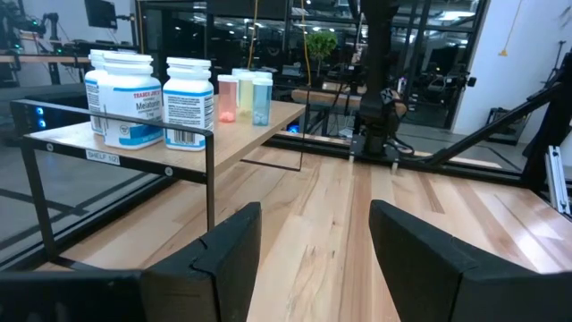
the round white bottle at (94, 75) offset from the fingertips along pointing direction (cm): 18.0
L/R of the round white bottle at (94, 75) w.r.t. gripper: left
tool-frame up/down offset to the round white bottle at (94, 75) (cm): 4.2 up
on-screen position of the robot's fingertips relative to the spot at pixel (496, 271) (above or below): above
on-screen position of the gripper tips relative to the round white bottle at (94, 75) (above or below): below
